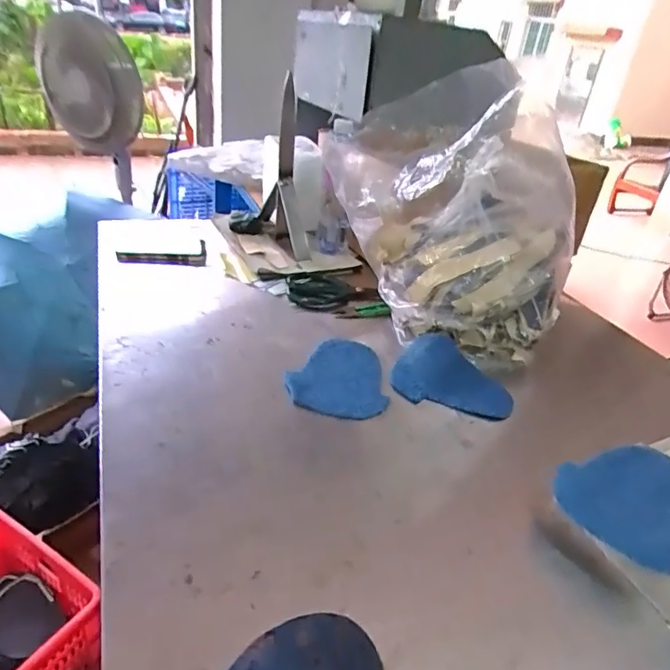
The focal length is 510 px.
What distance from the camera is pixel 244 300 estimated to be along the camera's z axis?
833 millimetres

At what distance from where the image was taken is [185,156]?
4.911 ft

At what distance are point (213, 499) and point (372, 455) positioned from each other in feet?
0.56

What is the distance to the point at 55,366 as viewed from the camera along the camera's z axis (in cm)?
171.0

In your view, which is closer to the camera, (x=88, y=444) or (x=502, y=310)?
(x=502, y=310)

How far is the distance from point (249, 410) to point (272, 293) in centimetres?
31.3

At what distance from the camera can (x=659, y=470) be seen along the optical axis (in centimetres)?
51.0

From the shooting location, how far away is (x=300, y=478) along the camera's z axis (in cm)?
51.1

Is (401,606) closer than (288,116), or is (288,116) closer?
(401,606)

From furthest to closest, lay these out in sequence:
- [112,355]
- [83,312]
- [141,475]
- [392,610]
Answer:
[83,312] → [112,355] → [141,475] → [392,610]

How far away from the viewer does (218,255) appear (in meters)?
0.90

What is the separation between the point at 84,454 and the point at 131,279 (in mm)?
644

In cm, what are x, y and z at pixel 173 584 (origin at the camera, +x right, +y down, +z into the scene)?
(-12.6, 19.4, 40.0)

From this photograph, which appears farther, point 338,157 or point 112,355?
point 338,157

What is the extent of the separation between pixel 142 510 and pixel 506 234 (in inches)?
23.42

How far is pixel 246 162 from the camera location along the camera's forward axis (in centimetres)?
144.4

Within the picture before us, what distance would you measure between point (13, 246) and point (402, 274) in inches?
60.38

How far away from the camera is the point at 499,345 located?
2.461ft

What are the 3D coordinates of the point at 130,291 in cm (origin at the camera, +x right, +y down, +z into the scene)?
(-33.8, -7.2, 84.8)

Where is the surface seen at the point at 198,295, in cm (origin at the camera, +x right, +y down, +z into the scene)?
(-23.0, -6.7, 86.5)

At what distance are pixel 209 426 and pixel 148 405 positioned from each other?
8.5 centimetres

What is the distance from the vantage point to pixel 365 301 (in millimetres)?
870

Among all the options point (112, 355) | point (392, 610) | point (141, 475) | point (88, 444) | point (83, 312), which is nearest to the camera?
point (392, 610)
